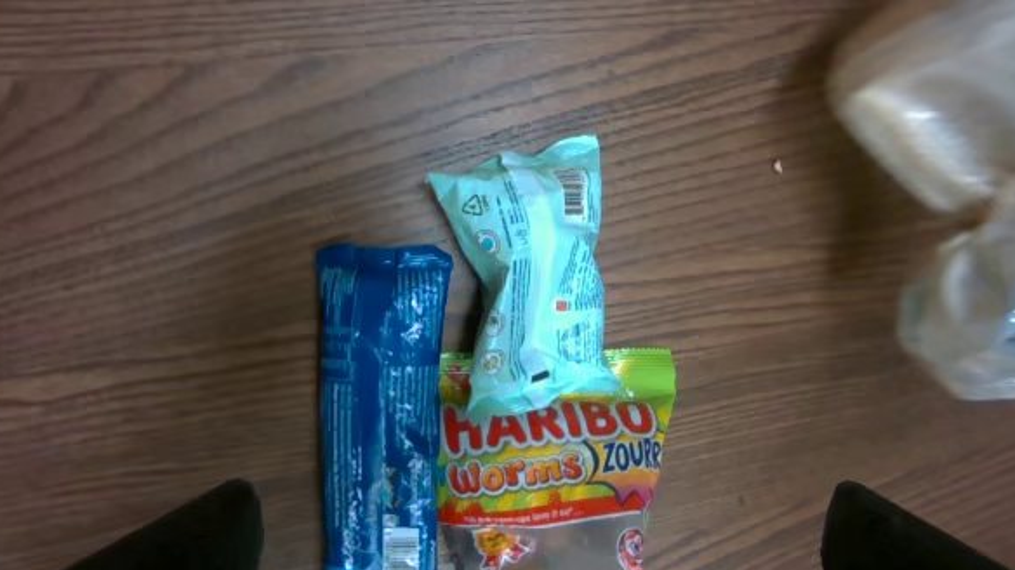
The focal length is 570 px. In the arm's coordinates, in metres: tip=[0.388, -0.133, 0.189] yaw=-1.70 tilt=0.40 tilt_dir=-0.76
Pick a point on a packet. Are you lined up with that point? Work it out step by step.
Packet: at (522, 205)
Spot straight below the gripper: (441, 336)
Gap right in the image ≈ 0.035 m
Gap up in the image ≈ 0.060 m
Image right, in the arm's axes = (cos(yaw), sin(yaw)) = (cos(-1.70), sin(-1.70)) = (-0.129, -0.992)
Image up, in the arm's axes = (-sin(yaw), cos(yaw)) = (0.992, -0.129)
Move = gap right · image right + gap up · image up = 0.035 · (-0.129, -0.992) + 0.060 · (0.992, -0.129) = (0.055, -0.042) m
Target = tip + move = (0.388, -0.133) + (0.055, -0.042) = (0.443, -0.175) m
Length of the move = √(0.055² + (-0.042)²) = 0.069 m
Lined up (within 0.02 m)? 0.069 ≥ 0.02, so no
